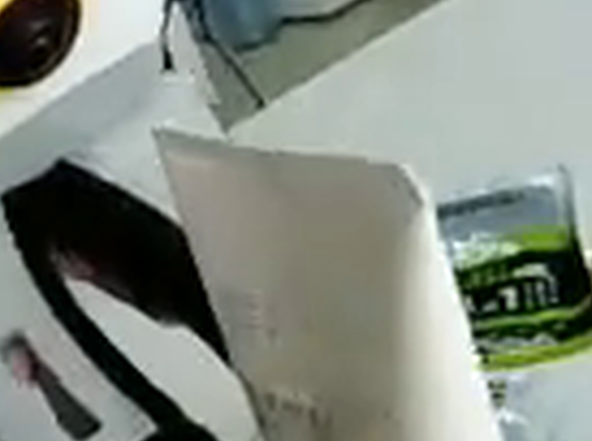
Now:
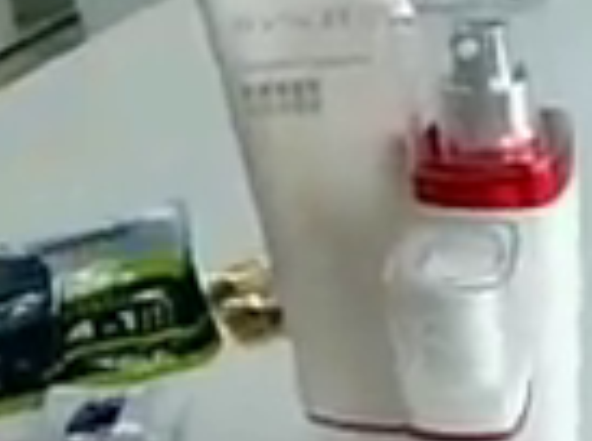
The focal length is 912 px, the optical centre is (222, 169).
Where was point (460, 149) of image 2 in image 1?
out of view
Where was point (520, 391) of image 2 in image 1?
out of view
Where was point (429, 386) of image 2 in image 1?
out of view
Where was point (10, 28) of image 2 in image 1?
out of view
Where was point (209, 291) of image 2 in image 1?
out of view
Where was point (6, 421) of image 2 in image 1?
hidden
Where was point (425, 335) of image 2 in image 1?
out of view
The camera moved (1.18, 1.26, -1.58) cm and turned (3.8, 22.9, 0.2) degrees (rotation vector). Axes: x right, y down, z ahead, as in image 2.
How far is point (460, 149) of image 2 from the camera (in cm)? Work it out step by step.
Match in image 1: out of view, so can't triangulate
Depth ~ 21.0 cm
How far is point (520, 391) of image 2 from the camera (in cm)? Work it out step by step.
Match in image 1: out of view, so can't triangulate
Depth ~ 18.7 cm
